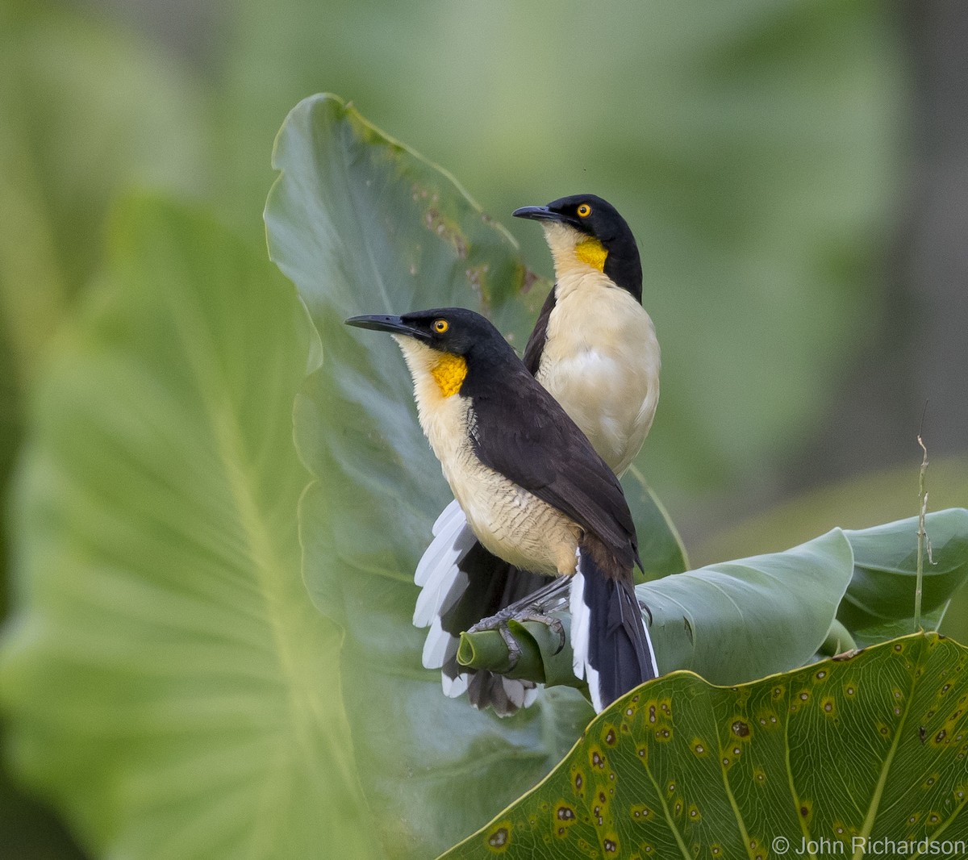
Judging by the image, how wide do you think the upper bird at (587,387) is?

Approx. 5.7 cm

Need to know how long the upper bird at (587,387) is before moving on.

Approx. 20.2 cm

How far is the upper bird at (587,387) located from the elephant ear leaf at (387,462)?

Approx. 8.8 cm

